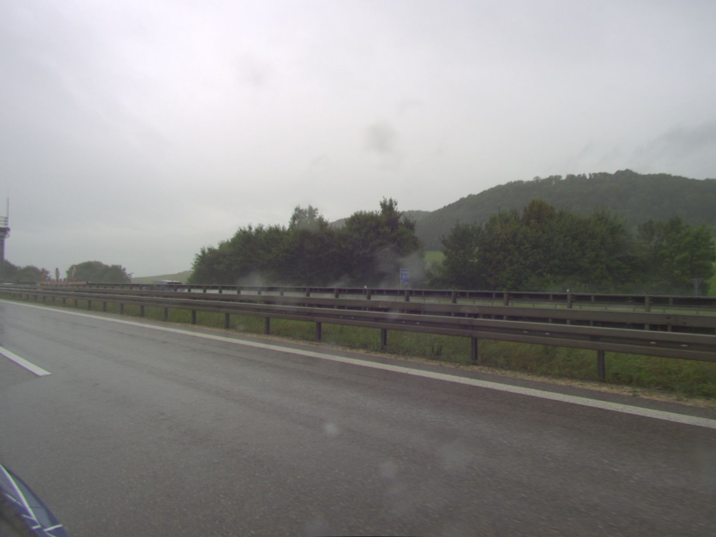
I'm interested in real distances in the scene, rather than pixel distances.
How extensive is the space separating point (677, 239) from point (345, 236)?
38.2 m

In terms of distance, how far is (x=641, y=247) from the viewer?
56543 mm

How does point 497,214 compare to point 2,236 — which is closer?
point 2,236

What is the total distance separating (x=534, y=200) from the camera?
56.0 metres

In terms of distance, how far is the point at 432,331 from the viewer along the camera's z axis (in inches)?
304

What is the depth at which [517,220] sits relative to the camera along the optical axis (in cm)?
5464

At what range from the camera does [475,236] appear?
170 ft

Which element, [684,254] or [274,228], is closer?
[684,254]

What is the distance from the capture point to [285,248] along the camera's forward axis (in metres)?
64.5

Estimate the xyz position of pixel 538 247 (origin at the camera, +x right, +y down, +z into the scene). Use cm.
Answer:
(2075, -234, 5086)

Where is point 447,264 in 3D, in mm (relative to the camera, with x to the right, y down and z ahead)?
(10579, -486, 52763)

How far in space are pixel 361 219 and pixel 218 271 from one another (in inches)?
1032

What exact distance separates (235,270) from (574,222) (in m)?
47.3

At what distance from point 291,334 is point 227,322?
272cm

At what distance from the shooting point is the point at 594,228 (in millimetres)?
51403

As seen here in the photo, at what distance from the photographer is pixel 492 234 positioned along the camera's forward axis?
53394mm

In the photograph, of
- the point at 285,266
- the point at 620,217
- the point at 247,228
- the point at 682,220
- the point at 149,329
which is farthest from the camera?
the point at 247,228

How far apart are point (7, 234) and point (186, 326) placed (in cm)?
4080

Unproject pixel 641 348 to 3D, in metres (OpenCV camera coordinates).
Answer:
(3.60, 0.98, 5.57)

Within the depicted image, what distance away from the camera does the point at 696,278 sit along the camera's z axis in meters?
50.0

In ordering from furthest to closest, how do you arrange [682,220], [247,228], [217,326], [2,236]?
[247,228]
[682,220]
[2,236]
[217,326]

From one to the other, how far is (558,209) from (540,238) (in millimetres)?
6184
